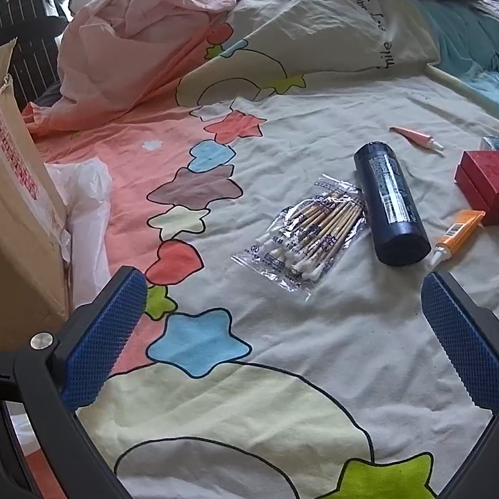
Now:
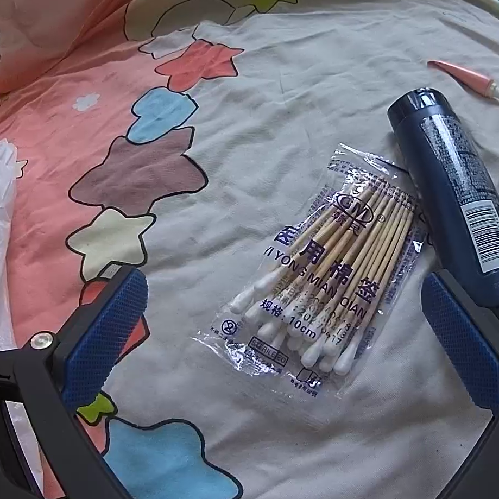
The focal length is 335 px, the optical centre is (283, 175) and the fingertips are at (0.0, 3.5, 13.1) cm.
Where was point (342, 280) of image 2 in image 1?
[317, 234]
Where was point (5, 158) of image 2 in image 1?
[102, 169]
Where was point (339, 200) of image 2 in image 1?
[318, 199]
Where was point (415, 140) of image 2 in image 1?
[365, 170]
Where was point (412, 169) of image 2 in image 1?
[363, 188]
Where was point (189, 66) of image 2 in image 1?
[228, 128]
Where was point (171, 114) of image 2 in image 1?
[218, 157]
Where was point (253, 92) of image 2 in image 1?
[272, 146]
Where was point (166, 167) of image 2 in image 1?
[217, 184]
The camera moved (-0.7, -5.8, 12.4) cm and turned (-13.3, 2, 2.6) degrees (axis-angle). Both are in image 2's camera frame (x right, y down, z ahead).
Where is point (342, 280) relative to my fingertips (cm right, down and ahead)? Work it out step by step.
In image 1: (317, 234)
Lens distortion: small
Corrected for the turn = (317, 234) rotated by (13.3, -2, -2.6) degrees = (306, 154)
Shift in y = 154 − 280 = -126 px
Pixels from centre = 154 − 175 = -21 px
Depth = (focal length × move down − pixels from centre × move ahead) / shift = (335 × (-5.8) − (-21) × 12.4) / (-126) = (-1943 − (-260.4)) / (-126) = -1682.6 / (-126) = 13.4 cm
Right of the camera = (x − centre x) × depth / focal length = (342 − 283) × 13.4 / 335 = 2.4 cm
Down from the camera = (y − centre y) × depth / focal length = (280 − 175) × 13.4 / 335 = 4.2 cm
Offset = (right, down, depth) − fingertips = (2.4, 4.2, 13.4) − (0.0, 3.5, 13.1) = (2.4, 0.7, 0.3) cm
Between the fingers? maybe
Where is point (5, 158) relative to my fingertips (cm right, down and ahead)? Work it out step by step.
In image 1: (102, 169)
Lens distortion: too large to triangulate
Depth ≈ 17.8 cm
Right of the camera ≈ -19.9 cm
Down from the camera ≈ -1.3 cm
Offset = (right, down, depth) − fingertips = (-19.9, -1.3, 17.8) − (0.0, 3.5, 13.1) = (-19.9, -4.8, 4.7) cm
Between the fingers? no
